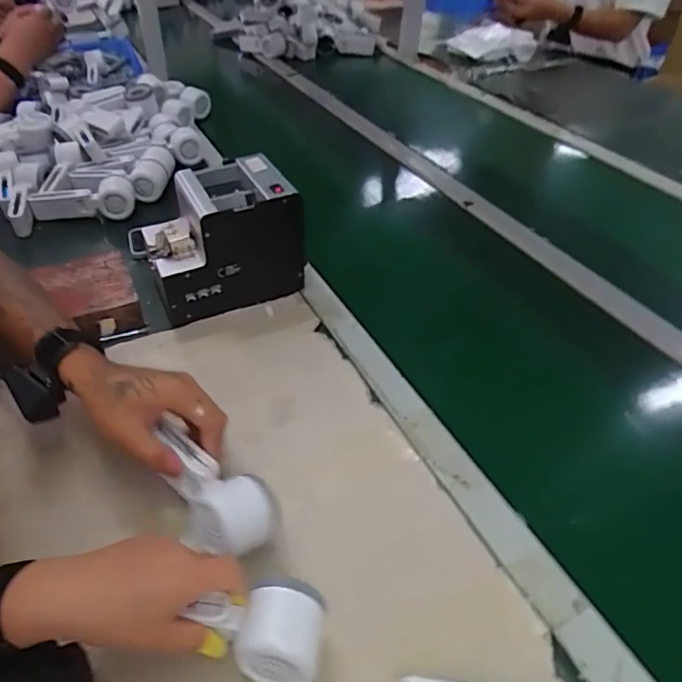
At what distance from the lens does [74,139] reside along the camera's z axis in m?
0.870

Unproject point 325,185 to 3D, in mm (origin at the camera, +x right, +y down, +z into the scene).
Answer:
(-50, -446, 1584)

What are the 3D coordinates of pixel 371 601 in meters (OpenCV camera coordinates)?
(0.023, 0.206, 0.432)

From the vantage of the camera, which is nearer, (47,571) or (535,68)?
(47,571)

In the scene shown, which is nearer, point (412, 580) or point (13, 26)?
point (412, 580)

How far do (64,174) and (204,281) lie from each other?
39.4 cm

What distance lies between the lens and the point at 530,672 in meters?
0.404

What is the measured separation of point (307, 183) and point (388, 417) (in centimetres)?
114.9

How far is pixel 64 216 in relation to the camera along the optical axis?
0.809 m

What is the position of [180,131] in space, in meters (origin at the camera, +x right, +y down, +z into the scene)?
(-0.280, -0.361, 0.922)

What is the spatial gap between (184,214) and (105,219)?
0.707ft

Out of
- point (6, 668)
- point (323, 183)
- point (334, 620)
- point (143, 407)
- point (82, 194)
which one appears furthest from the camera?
point (323, 183)

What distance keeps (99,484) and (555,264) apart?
67.3 centimetres

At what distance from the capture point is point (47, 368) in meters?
0.484

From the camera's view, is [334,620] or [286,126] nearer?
[334,620]

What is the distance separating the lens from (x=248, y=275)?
66.0cm

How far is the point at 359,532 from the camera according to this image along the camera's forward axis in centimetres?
47.8

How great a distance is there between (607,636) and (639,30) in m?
1.611

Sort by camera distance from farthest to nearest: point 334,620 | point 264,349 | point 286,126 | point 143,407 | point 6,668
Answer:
point 286,126 > point 264,349 > point 143,407 > point 334,620 > point 6,668

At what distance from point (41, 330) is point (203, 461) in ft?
0.666

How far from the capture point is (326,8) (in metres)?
1.511

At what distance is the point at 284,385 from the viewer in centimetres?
59.4

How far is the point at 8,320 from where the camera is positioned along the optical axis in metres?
0.489
